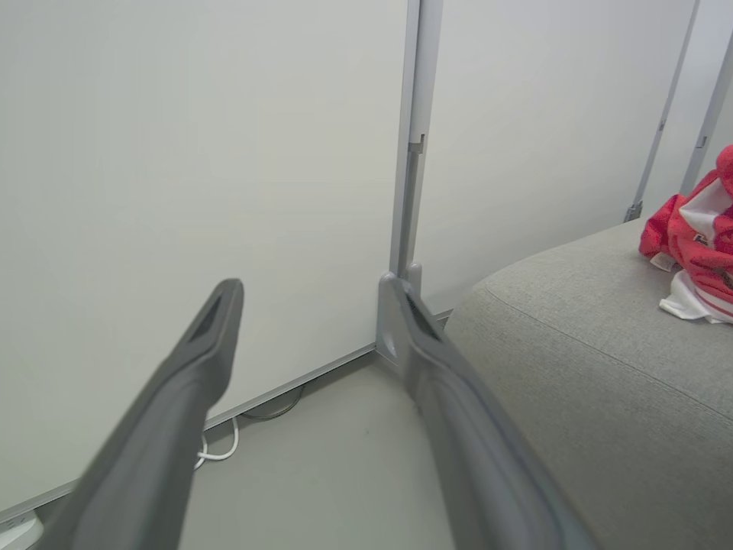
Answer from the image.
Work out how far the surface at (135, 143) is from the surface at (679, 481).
63.5 cm

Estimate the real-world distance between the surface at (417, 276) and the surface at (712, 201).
48.7 cm

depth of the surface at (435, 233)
81.5 cm

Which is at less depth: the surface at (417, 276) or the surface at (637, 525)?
the surface at (637, 525)

